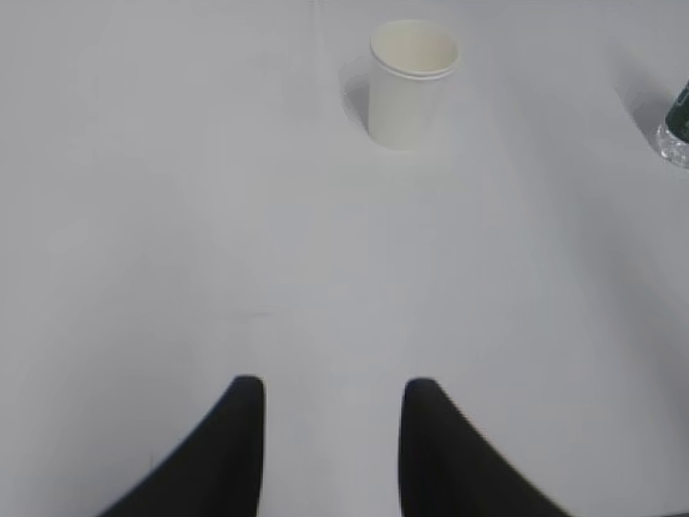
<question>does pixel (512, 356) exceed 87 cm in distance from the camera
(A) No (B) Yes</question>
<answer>(A) No</answer>
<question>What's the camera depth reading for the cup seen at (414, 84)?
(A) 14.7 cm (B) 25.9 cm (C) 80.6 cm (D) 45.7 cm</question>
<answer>(D) 45.7 cm</answer>
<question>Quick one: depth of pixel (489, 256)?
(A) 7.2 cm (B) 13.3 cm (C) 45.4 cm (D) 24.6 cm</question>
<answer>(C) 45.4 cm</answer>
